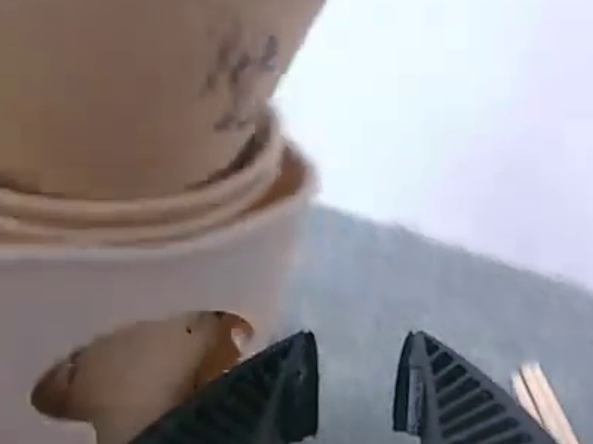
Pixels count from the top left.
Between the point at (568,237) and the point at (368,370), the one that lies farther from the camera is the point at (568,237).
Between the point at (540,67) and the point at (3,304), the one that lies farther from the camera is the point at (540,67).
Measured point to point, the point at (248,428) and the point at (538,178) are 38.0 cm apart.
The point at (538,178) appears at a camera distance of 44.0 cm.
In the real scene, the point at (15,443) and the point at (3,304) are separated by 4.2 cm, point to point.
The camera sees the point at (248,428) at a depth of 10.6 cm.
